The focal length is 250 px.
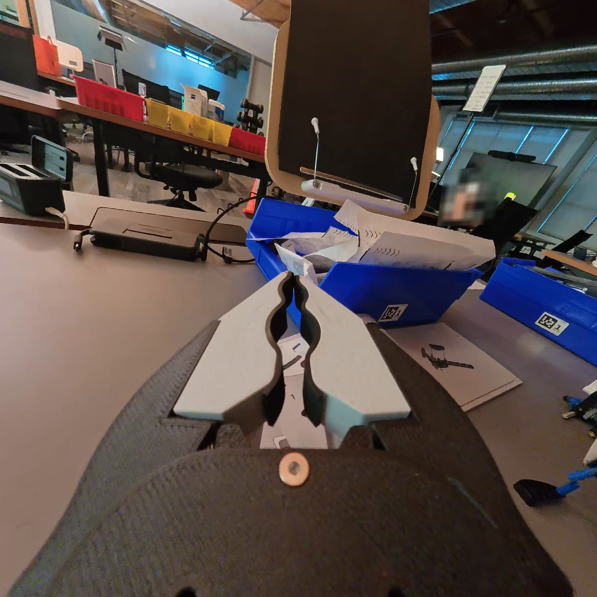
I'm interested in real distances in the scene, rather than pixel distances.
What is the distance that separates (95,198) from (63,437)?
0.47 meters

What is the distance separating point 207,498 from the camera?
4.6 centimetres

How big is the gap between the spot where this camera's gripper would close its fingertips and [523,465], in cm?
26.8

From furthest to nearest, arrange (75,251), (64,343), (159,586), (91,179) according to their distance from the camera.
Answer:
(91,179), (75,251), (64,343), (159,586)

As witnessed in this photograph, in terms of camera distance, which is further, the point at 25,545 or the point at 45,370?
the point at 45,370

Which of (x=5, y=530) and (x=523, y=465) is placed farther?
(x=523, y=465)

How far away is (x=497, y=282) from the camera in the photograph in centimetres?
56.1

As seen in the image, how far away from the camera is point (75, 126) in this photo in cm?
376.6

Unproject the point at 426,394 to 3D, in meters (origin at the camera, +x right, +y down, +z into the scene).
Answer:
(0.035, 0.027, 0.069)

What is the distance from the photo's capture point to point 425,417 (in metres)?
0.06

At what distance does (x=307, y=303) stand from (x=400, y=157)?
469 mm

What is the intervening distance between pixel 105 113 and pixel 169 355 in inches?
58.58

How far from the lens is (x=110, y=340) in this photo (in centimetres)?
21.4

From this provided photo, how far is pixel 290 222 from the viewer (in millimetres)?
412

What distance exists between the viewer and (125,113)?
1.24m

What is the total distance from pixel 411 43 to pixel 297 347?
579mm

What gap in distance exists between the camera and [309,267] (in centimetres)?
25.8

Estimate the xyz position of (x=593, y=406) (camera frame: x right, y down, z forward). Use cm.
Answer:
(34.6, 12.6, 29.4)

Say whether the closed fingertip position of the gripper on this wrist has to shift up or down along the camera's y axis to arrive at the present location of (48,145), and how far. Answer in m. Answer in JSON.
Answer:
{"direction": "up", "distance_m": 0.204}

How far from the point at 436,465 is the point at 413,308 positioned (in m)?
0.33

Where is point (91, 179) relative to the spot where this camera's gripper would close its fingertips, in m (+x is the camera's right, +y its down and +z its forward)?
(-2.087, -1.188, 2.373)

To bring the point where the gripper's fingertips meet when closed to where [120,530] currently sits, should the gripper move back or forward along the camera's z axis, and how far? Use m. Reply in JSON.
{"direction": "back", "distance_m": 0.110}

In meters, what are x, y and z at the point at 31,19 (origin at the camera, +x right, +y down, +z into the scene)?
(-3.728, -3.892, 3.493)

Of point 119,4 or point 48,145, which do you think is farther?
point 119,4

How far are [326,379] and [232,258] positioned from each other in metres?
0.37

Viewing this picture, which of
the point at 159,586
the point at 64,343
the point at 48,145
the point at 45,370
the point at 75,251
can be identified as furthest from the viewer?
the point at 48,145

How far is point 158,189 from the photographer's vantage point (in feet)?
9.62
